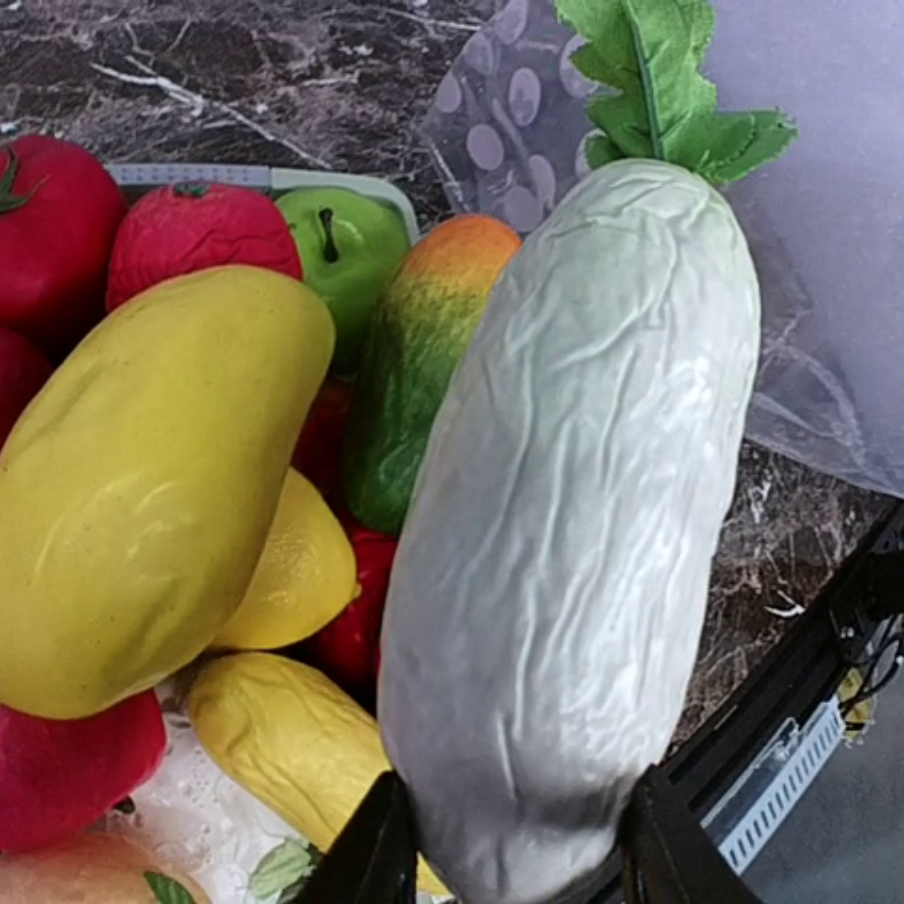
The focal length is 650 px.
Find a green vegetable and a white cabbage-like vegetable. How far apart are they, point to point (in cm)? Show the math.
Green vegetable: at (645, 51), depth: about 10.5 cm
White cabbage-like vegetable: at (579, 479), depth: about 8.1 cm
Offset across the image: about 8.2 cm
Depth offset = 10.5 - 8.1 = 2.4 cm
Straight-line distance = sqrt(offset across the image^2 + depth offset^2) = sqrt(8.2^2 + 2.4^2) = 8.5 cm
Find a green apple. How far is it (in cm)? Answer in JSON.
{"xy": [353, 240], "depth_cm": 23.5}
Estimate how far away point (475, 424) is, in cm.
8.7
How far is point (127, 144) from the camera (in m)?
0.286
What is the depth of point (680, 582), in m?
0.084
